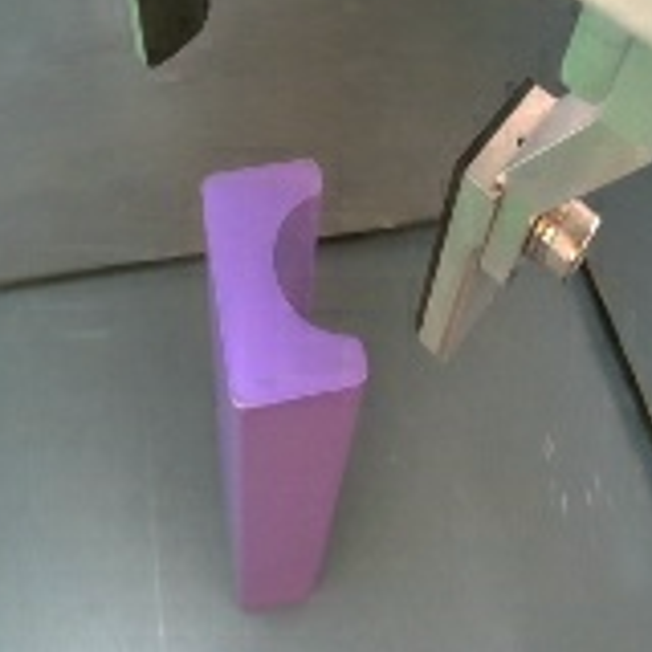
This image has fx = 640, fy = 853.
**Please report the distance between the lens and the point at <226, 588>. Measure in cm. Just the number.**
28.6

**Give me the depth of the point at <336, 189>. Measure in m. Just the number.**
0.357

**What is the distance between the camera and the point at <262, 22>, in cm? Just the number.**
32.8

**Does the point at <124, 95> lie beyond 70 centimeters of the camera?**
No

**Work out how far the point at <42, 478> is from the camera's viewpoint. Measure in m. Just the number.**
0.295

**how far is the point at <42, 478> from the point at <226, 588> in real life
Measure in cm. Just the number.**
9.6

